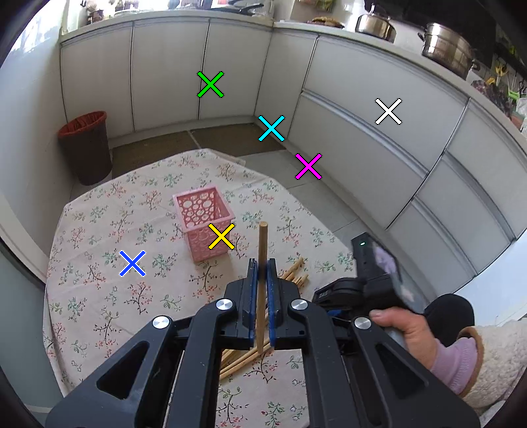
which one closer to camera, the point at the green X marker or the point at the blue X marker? point at the blue X marker
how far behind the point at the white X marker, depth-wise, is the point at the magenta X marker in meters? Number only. 0.521
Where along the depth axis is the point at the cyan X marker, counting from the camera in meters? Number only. 1.257
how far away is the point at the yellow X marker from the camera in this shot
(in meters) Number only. 0.319
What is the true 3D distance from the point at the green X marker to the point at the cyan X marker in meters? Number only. 0.487
